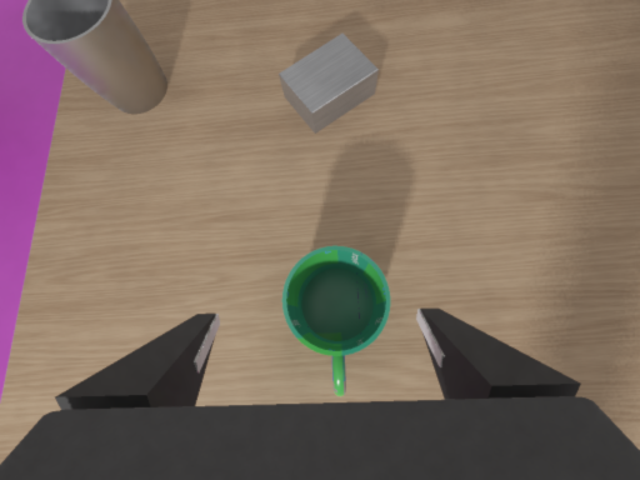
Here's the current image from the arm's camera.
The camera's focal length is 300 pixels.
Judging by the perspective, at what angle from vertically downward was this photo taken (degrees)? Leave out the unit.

15

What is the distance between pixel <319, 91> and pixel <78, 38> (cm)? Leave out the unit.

22.5

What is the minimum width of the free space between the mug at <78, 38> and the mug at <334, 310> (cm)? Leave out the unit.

28.3

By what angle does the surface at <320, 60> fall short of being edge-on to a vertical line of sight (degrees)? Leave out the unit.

90

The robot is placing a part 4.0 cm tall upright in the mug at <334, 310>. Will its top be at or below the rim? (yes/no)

Yes.

